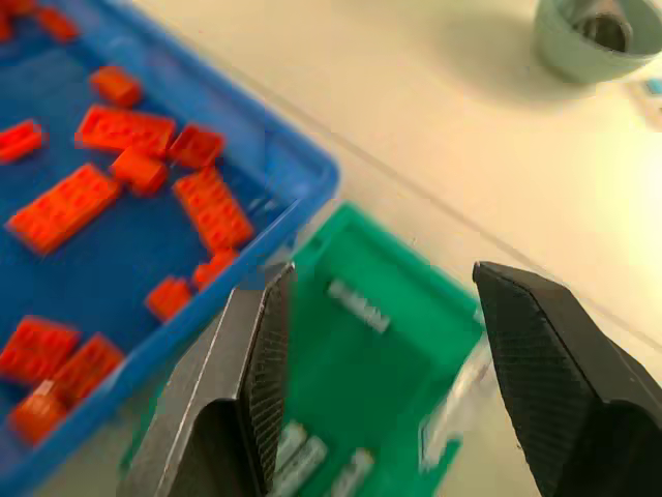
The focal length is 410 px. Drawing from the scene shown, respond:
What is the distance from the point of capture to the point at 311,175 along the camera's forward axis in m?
0.263

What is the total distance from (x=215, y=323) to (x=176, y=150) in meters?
0.249

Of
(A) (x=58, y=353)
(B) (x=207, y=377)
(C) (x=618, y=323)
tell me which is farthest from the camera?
(C) (x=618, y=323)

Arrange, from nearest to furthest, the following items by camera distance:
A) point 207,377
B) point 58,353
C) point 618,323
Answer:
1. point 207,377
2. point 58,353
3. point 618,323

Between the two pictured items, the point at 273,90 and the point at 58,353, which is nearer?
the point at 58,353

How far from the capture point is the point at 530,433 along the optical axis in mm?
74

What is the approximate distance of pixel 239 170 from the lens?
0.296 meters

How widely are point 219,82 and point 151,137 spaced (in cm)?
7.3

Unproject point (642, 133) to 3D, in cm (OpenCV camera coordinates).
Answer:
(32.3, -11.8, 41.0)

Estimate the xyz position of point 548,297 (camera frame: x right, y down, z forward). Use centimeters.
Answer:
(4.1, 0.9, 7.5)

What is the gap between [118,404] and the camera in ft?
0.589

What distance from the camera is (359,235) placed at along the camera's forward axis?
0.803 feet

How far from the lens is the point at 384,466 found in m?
0.223

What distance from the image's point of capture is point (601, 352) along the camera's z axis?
0.208 ft

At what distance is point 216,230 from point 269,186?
5.3 centimetres

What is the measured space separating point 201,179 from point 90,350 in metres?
0.129

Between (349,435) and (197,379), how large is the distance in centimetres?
19.1

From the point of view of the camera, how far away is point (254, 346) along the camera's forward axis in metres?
0.066

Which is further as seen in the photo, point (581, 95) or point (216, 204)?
point (581, 95)

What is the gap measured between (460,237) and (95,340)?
256 mm

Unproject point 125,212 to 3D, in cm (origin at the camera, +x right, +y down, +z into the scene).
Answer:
(-13.3, -2.4, 27.0)

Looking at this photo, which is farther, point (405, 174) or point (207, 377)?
point (405, 174)

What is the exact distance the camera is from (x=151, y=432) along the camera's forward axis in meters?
0.056
